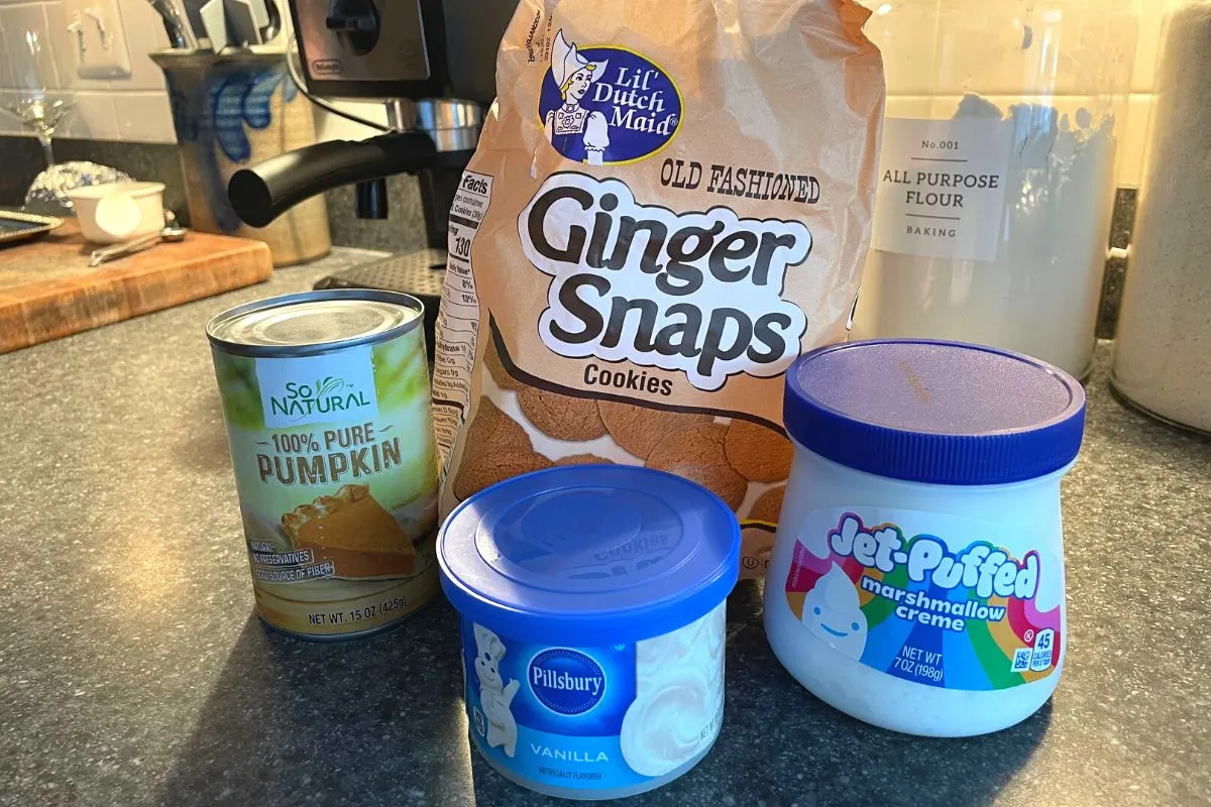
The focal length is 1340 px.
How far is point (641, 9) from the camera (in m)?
0.48
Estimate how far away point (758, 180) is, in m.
0.48
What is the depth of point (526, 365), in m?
0.49
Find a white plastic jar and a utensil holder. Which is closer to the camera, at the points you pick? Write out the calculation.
White plastic jar: pixel (925, 533), depth ≈ 39.5 cm
Utensil holder: pixel (241, 137), depth ≈ 99.5 cm
Comparison: 39.5 < 99.5
Closer to the camera: white plastic jar
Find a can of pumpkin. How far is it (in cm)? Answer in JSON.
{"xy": [332, 456], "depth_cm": 44.0}
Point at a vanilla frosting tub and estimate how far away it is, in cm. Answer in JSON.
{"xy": [592, 625], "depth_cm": 37.1}
